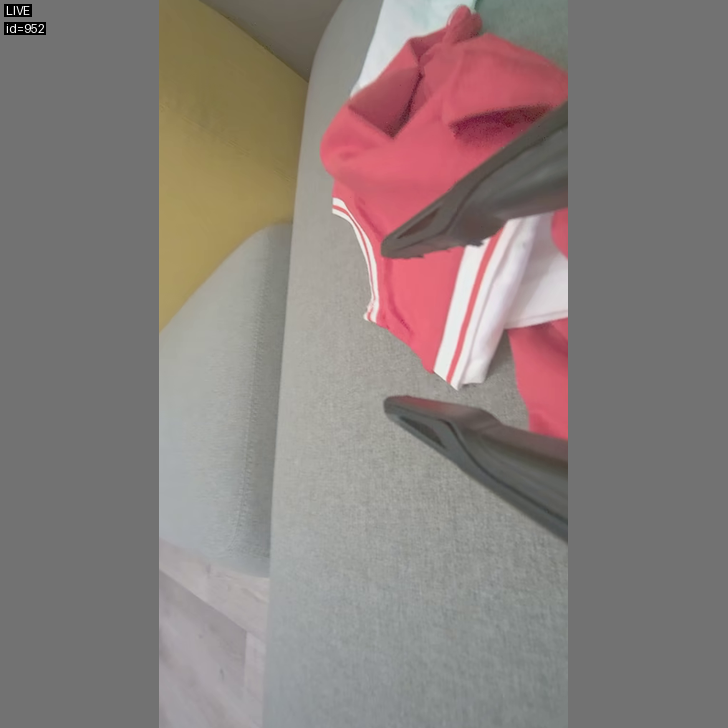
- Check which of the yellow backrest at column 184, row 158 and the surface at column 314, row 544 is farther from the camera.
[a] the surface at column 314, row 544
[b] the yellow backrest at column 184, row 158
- b
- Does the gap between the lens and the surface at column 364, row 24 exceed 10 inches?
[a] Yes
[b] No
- a
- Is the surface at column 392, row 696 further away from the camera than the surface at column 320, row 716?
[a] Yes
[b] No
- b
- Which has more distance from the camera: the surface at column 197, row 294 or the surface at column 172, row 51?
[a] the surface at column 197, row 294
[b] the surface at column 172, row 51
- a
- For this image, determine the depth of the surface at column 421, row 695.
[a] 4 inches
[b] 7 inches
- b
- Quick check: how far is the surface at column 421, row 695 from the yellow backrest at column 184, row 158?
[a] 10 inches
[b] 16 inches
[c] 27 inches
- c
